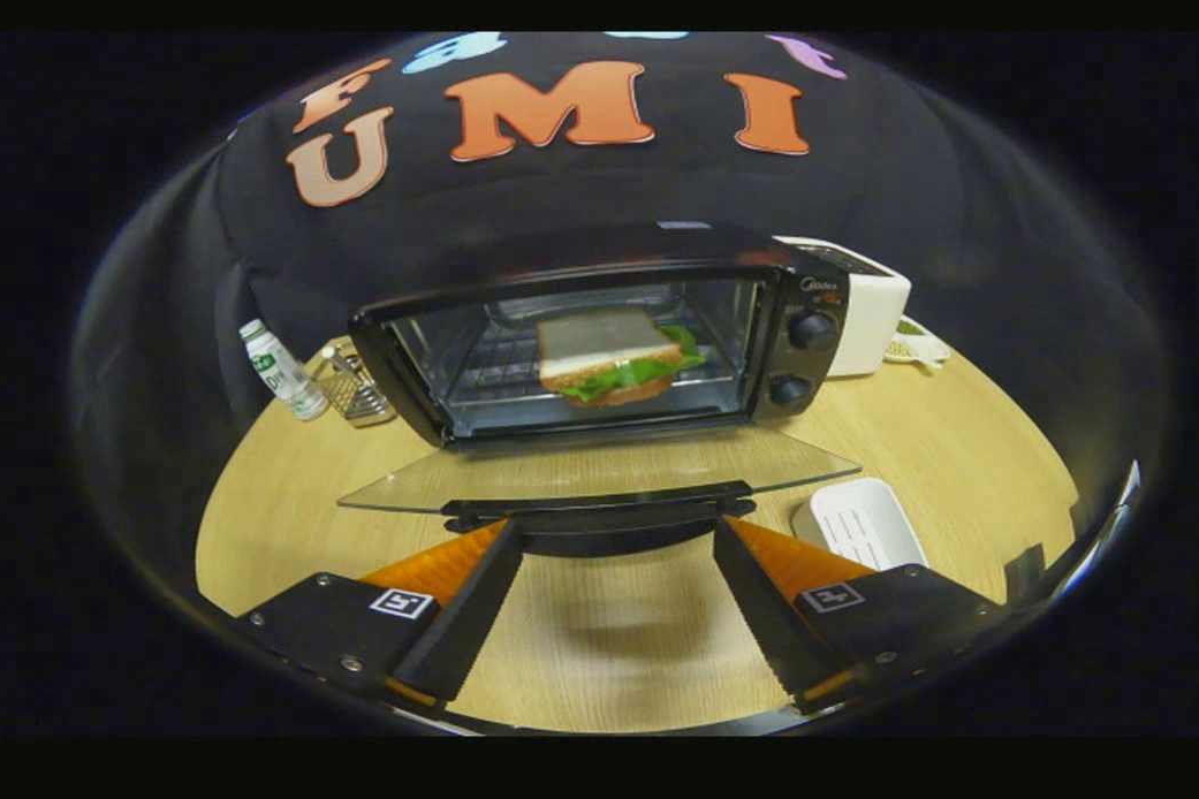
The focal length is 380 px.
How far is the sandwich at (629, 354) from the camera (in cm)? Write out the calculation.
Real size ≈ 13.2 cm
Endpoints: (540, 364), (697, 347)
Apparent size = √((697 − 540)² + (364 − 347)²) = 158 px
Depth = focal length × real size / apparent size = 380 × 13.2 / 158 = 31.7 cm
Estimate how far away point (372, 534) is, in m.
0.31
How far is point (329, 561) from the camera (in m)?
0.28
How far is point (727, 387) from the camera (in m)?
0.33
